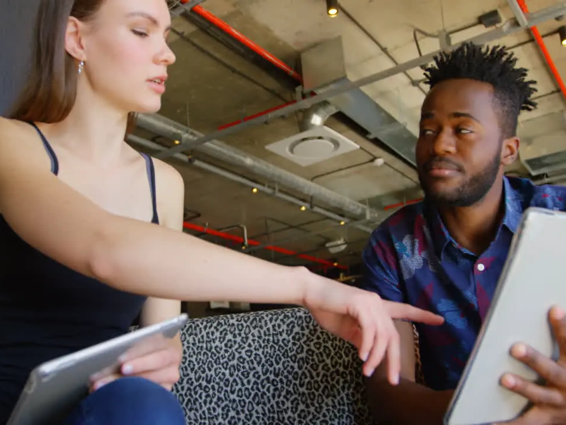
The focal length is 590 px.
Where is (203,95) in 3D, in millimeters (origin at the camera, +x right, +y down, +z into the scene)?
(-739, -1077, 5410)

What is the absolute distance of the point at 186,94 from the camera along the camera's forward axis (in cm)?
534

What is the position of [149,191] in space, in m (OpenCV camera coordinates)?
(-0.26, -0.04, 1.13)

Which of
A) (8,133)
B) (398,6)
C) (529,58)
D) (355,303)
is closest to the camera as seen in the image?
(355,303)

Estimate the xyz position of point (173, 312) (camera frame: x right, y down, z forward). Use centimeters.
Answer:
(-22, 20, 116)

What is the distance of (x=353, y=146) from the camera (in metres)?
5.50

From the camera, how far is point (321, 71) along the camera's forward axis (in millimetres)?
4795

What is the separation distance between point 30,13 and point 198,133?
435 cm

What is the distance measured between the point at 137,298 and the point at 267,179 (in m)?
6.31

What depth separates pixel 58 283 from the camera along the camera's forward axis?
2.89 feet

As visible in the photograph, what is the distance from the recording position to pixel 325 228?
10434 mm

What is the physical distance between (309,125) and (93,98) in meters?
4.18

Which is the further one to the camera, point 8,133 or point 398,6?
point 398,6

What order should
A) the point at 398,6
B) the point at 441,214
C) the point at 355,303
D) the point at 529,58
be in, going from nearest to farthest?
the point at 355,303, the point at 441,214, the point at 398,6, the point at 529,58

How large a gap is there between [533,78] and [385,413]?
5005 millimetres

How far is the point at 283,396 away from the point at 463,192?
698mm

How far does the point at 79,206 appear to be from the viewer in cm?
67

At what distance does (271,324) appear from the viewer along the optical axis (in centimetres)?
159

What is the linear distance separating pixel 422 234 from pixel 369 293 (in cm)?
80

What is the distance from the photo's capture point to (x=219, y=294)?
63cm

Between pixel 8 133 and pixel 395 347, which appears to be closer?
pixel 395 347

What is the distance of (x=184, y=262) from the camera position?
624 millimetres

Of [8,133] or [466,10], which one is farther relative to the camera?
[466,10]
